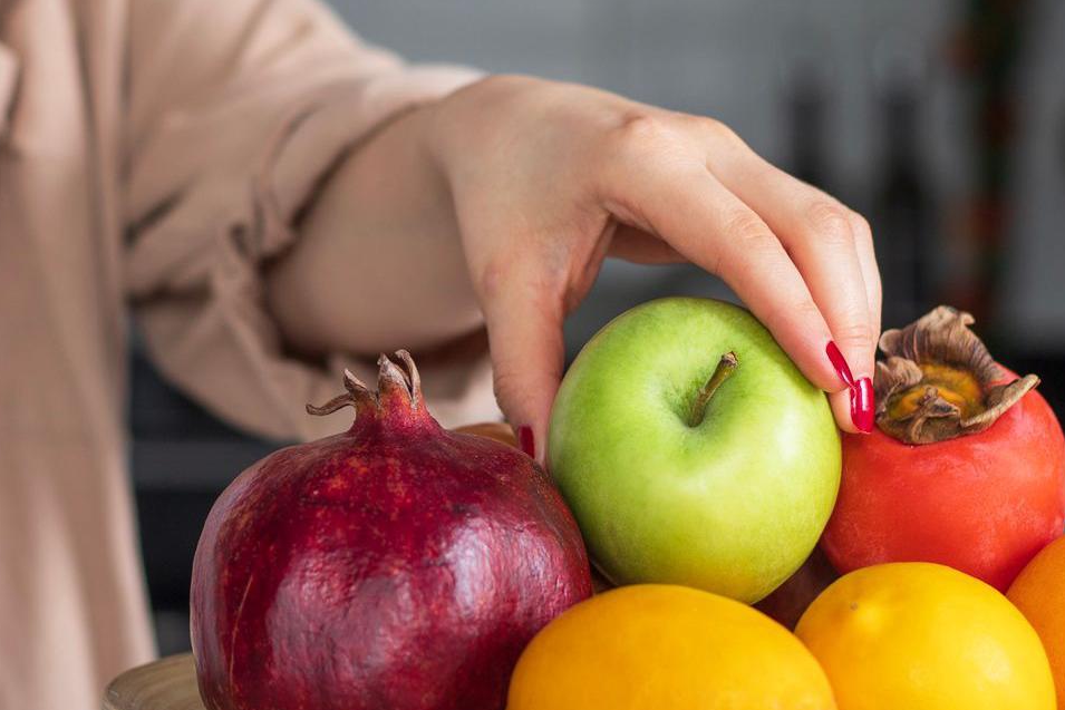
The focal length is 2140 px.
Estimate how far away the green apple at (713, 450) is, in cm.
64.1
